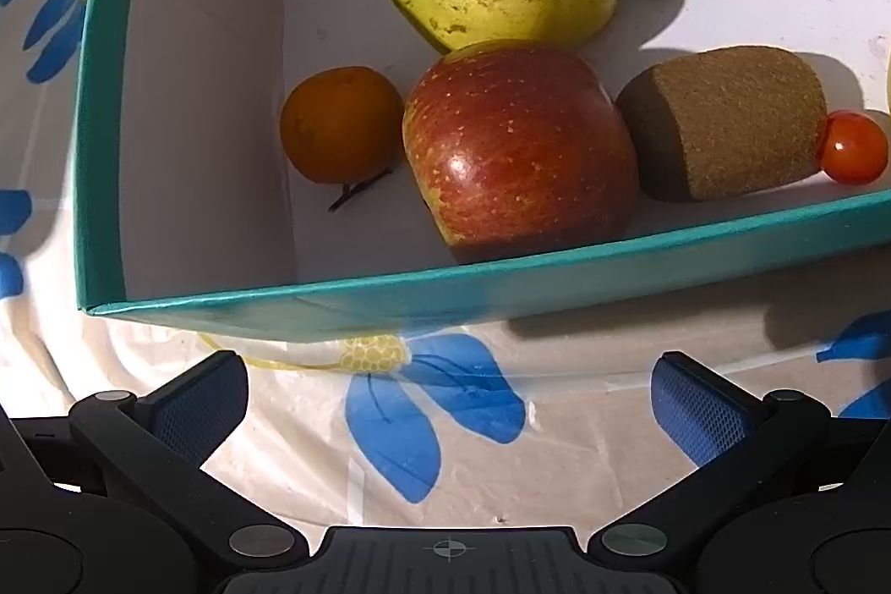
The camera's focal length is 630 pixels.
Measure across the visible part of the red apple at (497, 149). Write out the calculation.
Physical span ≈ 5.5 cm
Edges: (410, 164), (626, 128)
Apparent span = √((626 − 410)² + (164 − 128)²) = 219 px
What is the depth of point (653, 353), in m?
0.189
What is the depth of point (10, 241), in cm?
25.8
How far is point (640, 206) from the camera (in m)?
0.189
